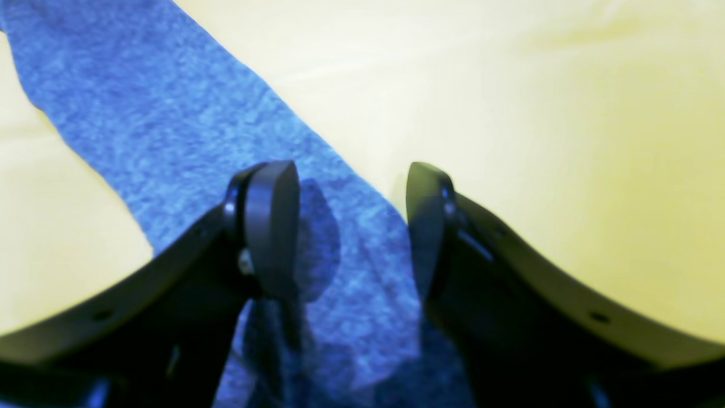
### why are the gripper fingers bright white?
They aren't white, the gripper fingers are dark, close to black.

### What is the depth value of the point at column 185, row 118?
16.2 centimeters

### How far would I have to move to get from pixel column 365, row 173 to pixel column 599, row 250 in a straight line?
8.9 centimeters

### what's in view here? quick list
A length of blue fabric, a pale yellowish surface under it, and two dark gripper fingers.

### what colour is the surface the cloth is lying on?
pale cream yellow

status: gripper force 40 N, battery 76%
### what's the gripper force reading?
40 N

